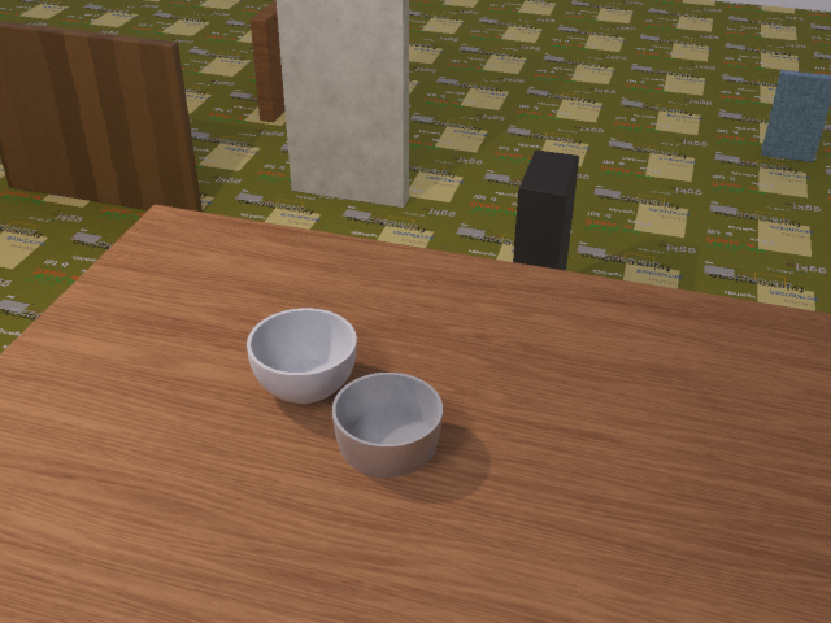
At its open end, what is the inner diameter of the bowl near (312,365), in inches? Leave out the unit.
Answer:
4.9
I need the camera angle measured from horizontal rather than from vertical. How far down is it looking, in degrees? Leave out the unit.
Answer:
36
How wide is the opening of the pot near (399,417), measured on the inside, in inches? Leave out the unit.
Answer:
4.7
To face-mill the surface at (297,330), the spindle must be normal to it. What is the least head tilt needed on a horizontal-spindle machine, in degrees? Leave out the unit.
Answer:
13
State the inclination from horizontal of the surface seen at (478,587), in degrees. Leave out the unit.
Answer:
0
